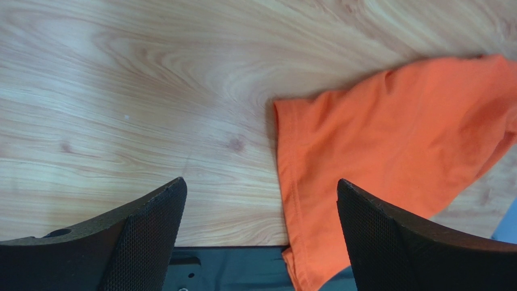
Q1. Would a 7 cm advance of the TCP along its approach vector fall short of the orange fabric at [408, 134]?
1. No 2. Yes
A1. 2

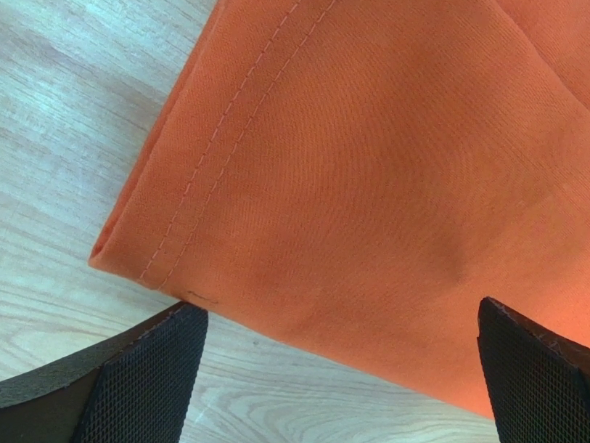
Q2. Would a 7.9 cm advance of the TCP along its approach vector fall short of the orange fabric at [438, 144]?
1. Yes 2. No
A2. 2

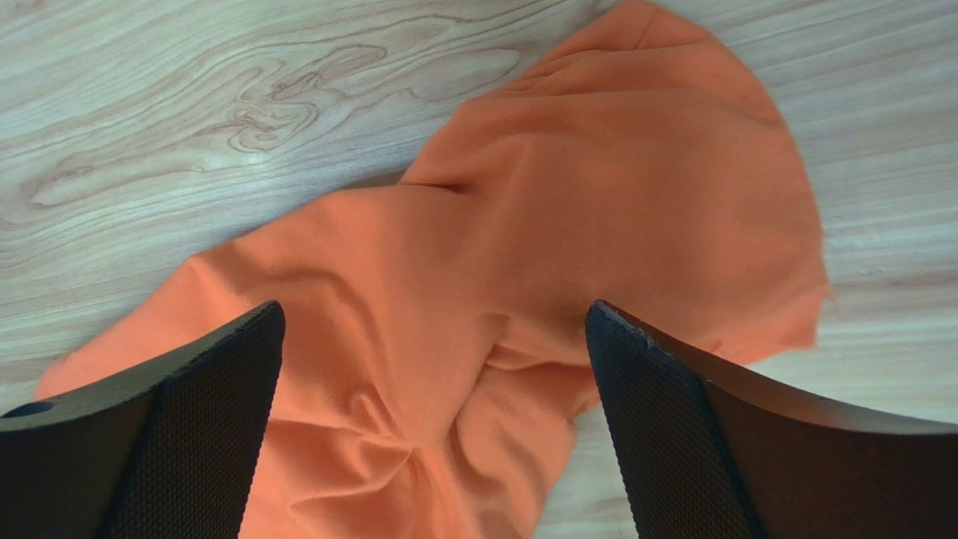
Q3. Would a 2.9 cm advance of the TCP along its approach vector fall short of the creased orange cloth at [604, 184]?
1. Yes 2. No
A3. 1

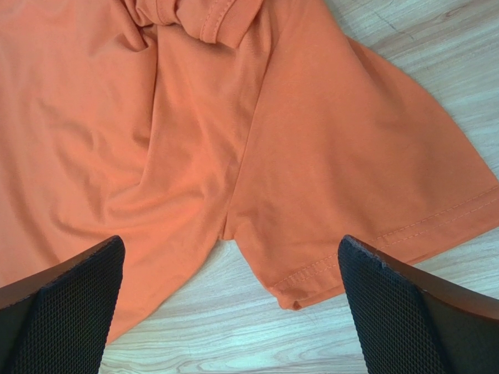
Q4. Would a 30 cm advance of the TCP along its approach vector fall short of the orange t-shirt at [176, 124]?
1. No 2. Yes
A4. 1

